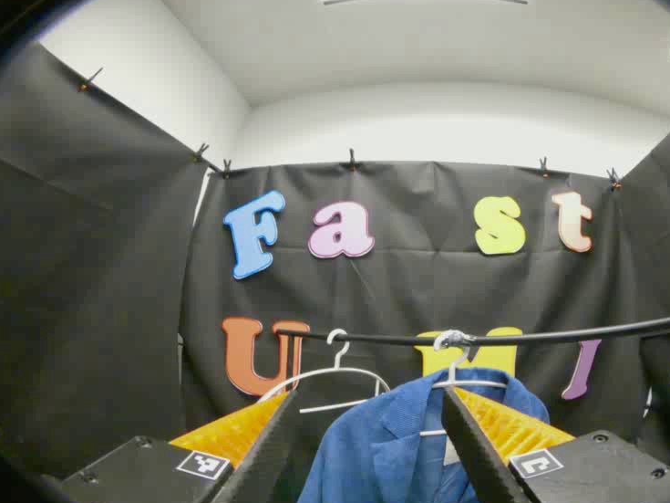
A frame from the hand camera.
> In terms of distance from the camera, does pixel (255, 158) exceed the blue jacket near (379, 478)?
Yes
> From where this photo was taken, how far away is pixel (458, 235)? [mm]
Pixel (458, 235) sits about 826 millimetres away.
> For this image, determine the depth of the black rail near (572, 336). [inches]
Looks like 9.9 inches.
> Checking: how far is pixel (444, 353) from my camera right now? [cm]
About 70.7 centimetres from the camera.
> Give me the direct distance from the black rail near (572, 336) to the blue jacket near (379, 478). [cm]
About 33.7 centimetres, straight-line.
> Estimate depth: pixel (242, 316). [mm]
889 millimetres from the camera.
